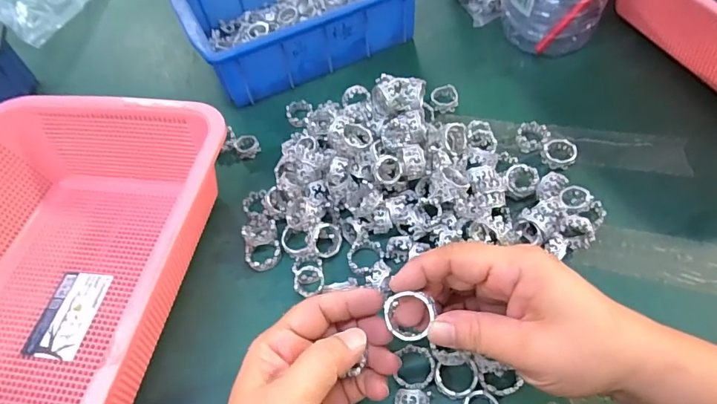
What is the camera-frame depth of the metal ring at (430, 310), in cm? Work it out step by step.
Edge pixels: (383, 315), (437, 315)
Real size across the line of sight ≈ 3.0 cm
Apparent size = 437 - 383 = 54 px
Focal length ≈ 430 px
Depth = focal length × real size / apparent size = 430 × 3.0 / 54 = 23.9 cm
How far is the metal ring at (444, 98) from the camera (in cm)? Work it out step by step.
Edge pixels: (444, 85), (444, 113)
Real size across the line of sight ≈ 2.8 cm
Apparent size = 113 - 85 = 28 px
Depth = focal length × real size / apparent size = 430 × 2.8 / 28 = 43.0 cm
